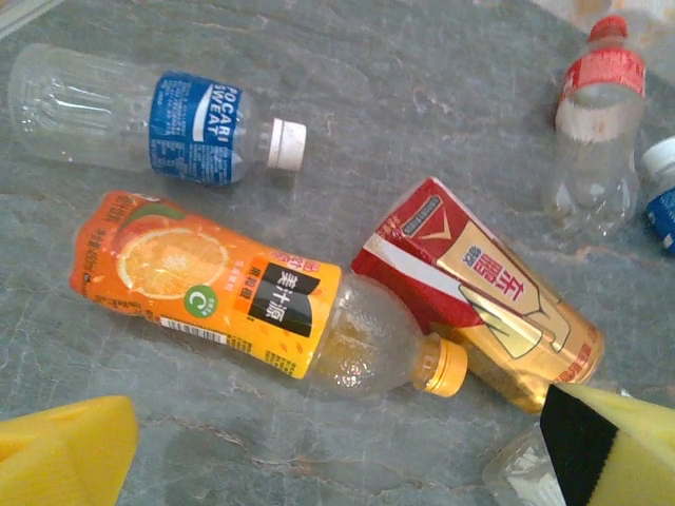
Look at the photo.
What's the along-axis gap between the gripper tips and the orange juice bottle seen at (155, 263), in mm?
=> About 101 millimeters, forward only.
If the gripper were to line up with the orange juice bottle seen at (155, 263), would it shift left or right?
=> Left, I think.
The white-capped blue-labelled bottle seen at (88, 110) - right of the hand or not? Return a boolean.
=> False
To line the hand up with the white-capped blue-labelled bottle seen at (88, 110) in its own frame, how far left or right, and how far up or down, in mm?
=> It's 137 millimeters left and 45 millimeters up in the gripper's frame.
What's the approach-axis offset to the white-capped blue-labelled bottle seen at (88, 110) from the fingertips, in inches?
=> 6.5 inches from the fingertips.
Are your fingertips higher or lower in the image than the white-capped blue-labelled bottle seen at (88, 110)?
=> The fingertips are lower in the image.
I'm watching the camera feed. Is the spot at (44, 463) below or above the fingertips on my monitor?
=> The spot at (44, 463) appears below the fingertips in the 2D image.
